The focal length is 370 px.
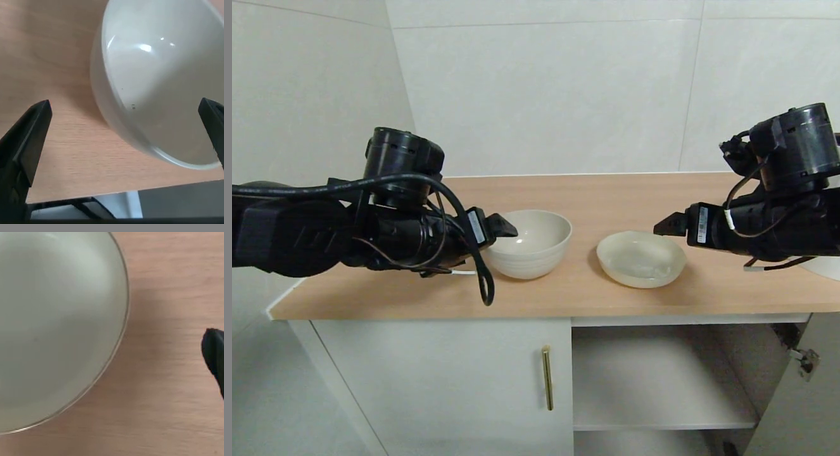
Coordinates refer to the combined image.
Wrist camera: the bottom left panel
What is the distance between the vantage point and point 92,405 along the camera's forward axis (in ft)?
0.703

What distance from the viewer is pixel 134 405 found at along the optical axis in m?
0.212

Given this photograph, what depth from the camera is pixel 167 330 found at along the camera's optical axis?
8.92 inches

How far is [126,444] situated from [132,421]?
1.3cm

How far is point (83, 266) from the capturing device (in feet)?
0.805

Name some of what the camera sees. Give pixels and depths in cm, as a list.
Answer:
- shallow cream dish [7, 308]: 24.4 cm

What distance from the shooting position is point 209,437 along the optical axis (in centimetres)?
20.3

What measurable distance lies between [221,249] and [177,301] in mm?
44

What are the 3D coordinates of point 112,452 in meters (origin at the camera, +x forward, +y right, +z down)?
(0.204, -0.001, 0.060)

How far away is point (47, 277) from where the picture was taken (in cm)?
24.9

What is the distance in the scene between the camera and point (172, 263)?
24.2 centimetres

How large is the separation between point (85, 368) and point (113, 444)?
47 millimetres

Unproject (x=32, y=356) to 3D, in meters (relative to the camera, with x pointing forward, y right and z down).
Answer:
(0.229, -0.050, 0.008)

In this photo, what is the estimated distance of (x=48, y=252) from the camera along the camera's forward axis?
10.10 inches

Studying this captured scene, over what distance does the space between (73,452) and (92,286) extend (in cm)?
10.6
